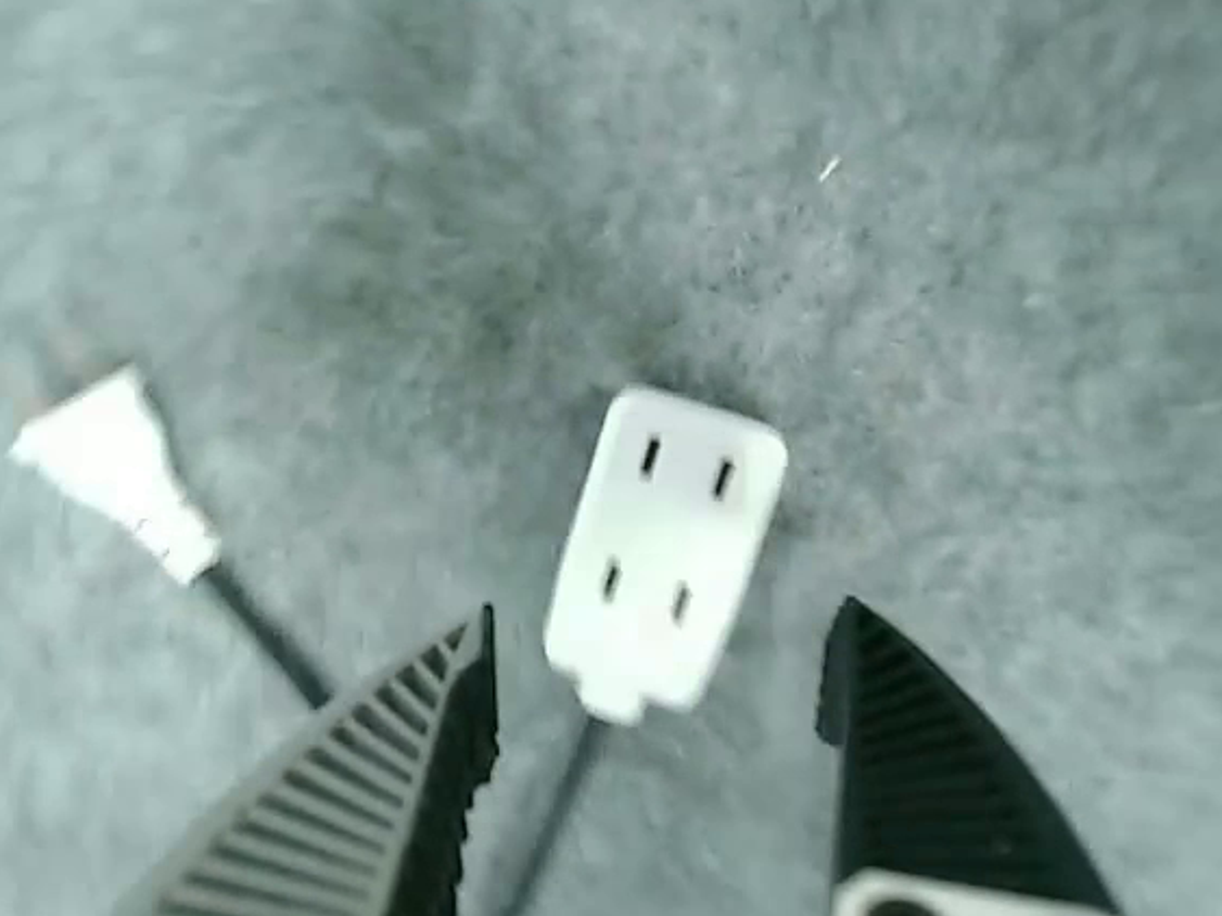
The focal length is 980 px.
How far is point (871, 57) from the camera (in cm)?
15.9
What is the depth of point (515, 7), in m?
0.167
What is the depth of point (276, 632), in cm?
19.5
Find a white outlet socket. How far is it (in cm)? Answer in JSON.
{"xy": [669, 539], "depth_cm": 15.9}
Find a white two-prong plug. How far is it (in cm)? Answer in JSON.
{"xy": [116, 469], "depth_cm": 18.7}
